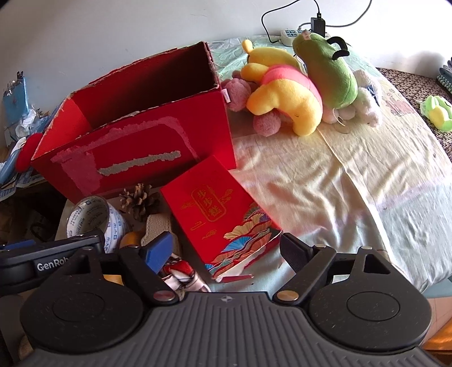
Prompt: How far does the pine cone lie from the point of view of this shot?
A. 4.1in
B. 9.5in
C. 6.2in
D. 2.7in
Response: B

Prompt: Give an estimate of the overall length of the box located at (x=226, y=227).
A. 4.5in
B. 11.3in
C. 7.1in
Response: A

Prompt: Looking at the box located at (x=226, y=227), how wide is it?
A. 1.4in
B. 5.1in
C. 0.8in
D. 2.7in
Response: D

